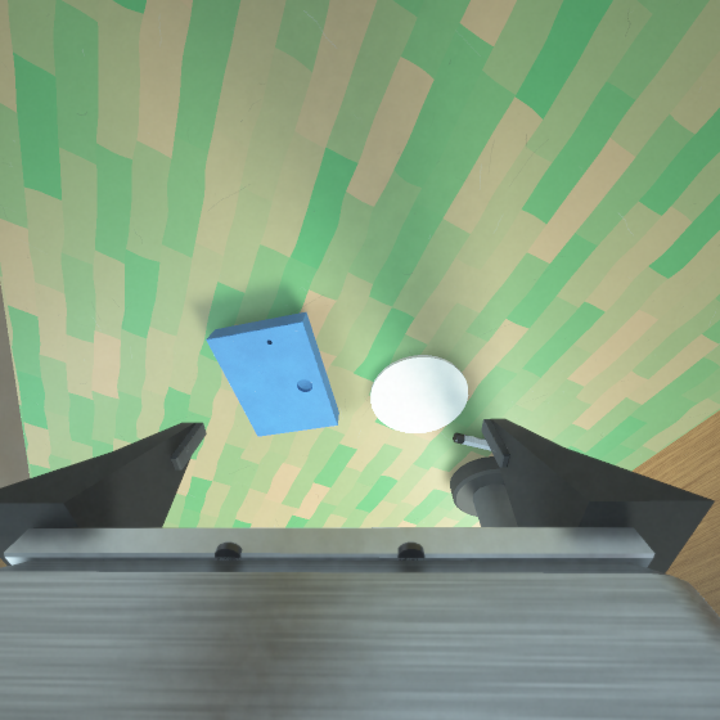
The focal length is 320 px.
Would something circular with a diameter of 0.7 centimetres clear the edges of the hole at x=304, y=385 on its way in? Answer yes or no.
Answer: yes
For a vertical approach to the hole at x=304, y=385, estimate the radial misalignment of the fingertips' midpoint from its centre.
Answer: 10.5 centimetres
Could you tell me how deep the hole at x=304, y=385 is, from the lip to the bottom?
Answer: 0.4 centimetres
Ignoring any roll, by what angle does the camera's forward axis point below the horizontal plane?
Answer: 58 deg
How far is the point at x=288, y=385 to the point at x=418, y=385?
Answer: 12.1 centimetres
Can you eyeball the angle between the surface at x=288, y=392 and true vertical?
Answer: 90 deg
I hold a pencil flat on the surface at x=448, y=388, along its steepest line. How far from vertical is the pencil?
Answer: 90 deg
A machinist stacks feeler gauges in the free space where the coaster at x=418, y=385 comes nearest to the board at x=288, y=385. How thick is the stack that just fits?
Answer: 3.5 centimetres
